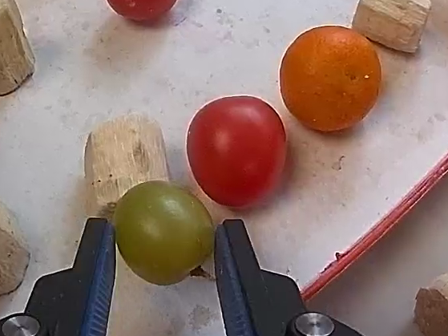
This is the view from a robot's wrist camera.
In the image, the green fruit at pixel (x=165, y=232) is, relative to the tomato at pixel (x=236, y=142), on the left.
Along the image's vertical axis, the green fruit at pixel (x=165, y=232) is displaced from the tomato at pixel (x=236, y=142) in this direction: down.
